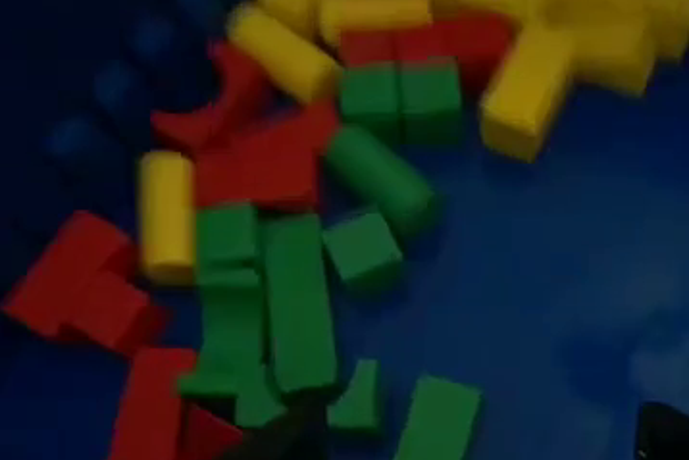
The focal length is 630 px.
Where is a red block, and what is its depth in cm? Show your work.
Pixel: (91, 249)
Opposite edges: (35, 329), (114, 227)
Size in the image = √((114 − 35)² + (329 − 227)²) = 129 px
Real size ≈ 6.1 cm
Distance from the camera = focal length × real size ÷ size in the image = 630 × 6.1 ÷ 129 = 29.8 cm
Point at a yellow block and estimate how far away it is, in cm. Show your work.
Pixel: (524, 101)
Opposite edges: (498, 150), (557, 31)
Size in the image = √((557 − 498)² + (150 − 31)²) = 133 px
Real size ≈ 6.9 cm
Distance from the camera = focal length × real size ÷ size in the image = 630 × 6.9 ÷ 133 = 32.7 cm
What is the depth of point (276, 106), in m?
0.35
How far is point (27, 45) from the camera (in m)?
0.25
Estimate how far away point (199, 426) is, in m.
0.29
